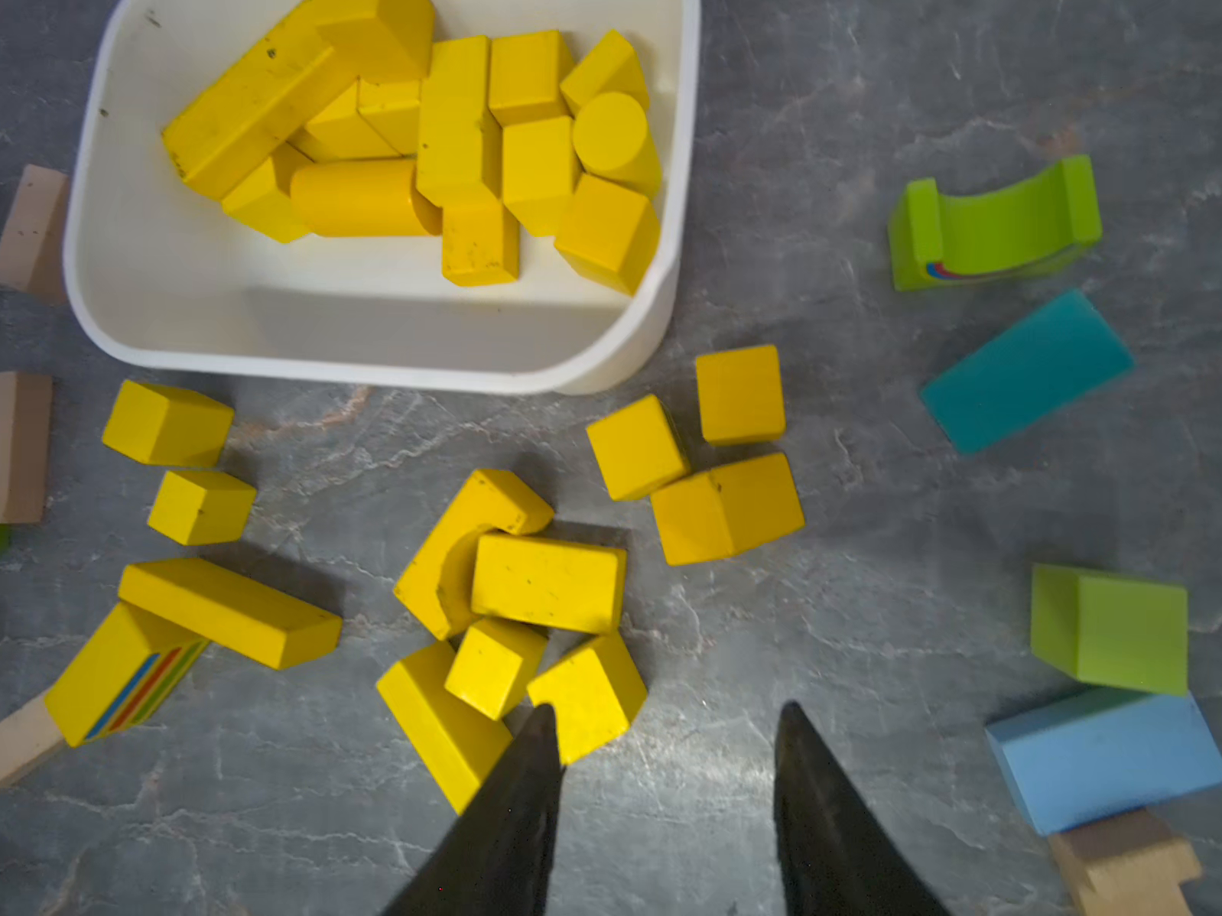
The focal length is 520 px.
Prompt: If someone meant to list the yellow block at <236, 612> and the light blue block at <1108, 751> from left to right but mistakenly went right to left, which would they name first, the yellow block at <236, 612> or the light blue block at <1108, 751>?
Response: the light blue block

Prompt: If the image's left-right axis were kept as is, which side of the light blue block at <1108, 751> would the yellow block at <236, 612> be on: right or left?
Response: left

